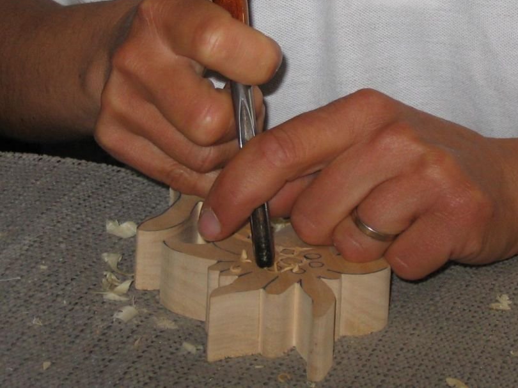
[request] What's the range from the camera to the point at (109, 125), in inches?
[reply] 22.1 in
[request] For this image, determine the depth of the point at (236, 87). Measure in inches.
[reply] 20.4 in
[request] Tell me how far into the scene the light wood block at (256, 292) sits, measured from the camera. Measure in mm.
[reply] 492 mm
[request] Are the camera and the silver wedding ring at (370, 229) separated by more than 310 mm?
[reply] Yep
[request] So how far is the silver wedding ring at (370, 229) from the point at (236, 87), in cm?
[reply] 8.6 cm
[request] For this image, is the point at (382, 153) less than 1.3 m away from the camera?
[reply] Yep
